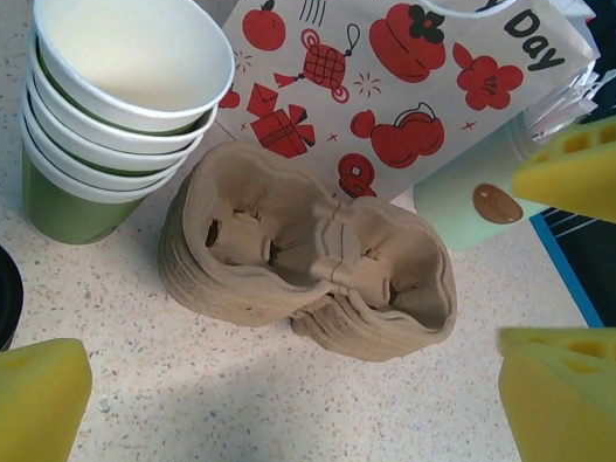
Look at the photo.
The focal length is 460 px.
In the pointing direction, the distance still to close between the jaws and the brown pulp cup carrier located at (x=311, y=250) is 7.3 inches.
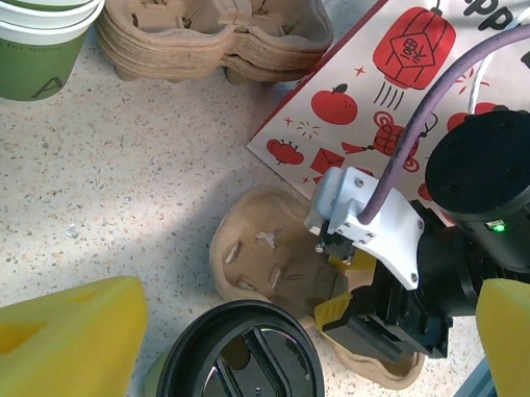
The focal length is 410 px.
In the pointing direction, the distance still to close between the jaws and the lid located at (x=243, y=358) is 2.5 inches.
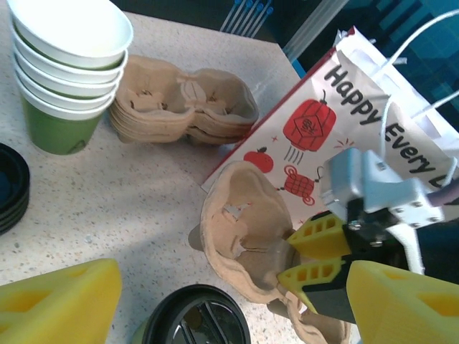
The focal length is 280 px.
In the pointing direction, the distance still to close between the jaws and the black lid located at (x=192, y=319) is 2.6 inches.
